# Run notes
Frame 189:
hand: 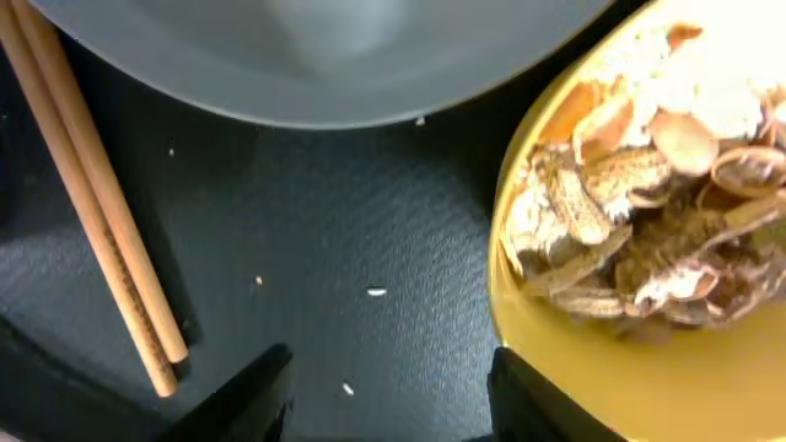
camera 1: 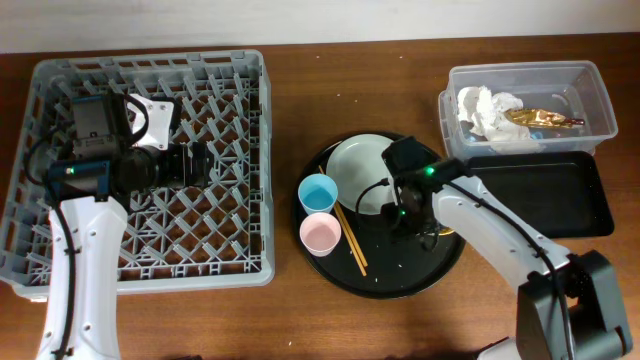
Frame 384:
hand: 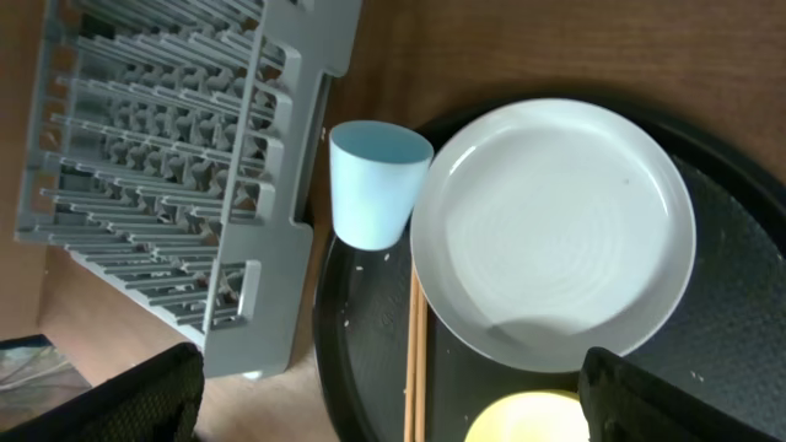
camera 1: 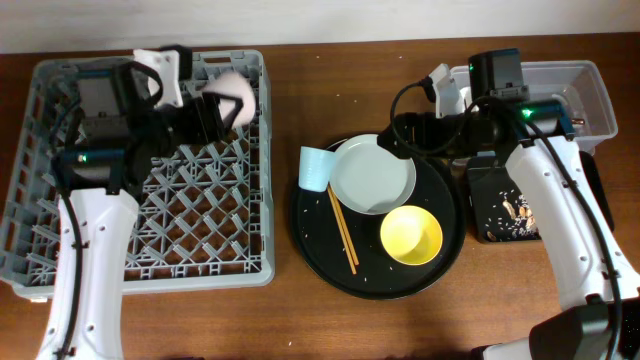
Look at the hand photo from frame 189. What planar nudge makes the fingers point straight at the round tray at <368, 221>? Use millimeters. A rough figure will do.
8 millimetres left, then 13 millimetres up

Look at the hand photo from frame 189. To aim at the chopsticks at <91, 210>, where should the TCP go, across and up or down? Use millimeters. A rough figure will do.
102 millimetres left, then 18 millimetres up

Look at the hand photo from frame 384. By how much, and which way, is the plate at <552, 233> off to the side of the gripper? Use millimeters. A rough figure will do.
116 millimetres right

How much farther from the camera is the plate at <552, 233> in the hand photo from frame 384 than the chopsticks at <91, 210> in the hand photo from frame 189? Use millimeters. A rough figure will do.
149 millimetres

